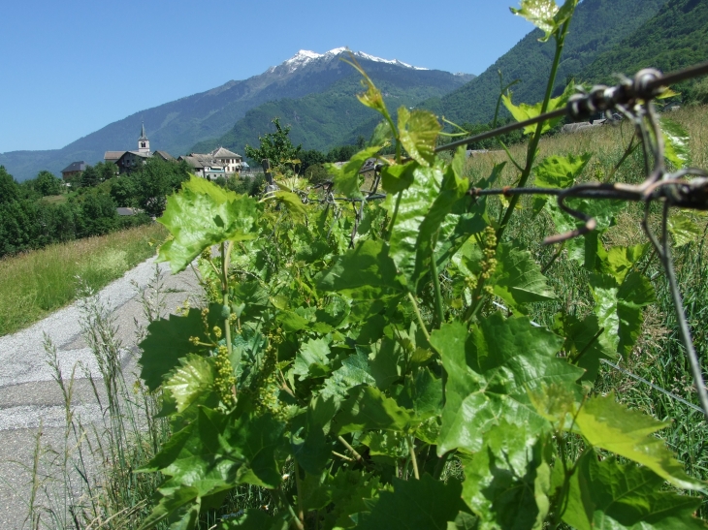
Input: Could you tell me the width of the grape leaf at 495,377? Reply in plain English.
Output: The span of the grape leaf at 495,377 from edge to edge is 0.130 m.
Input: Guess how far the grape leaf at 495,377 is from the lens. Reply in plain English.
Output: The grape leaf at 495,377 is at a depth of 0.566 m.
